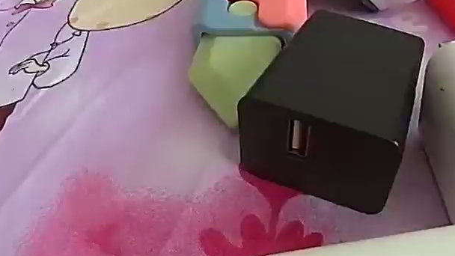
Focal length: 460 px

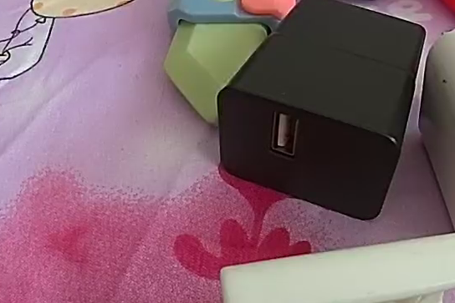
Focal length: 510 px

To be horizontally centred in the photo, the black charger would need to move left.
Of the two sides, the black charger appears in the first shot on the right.
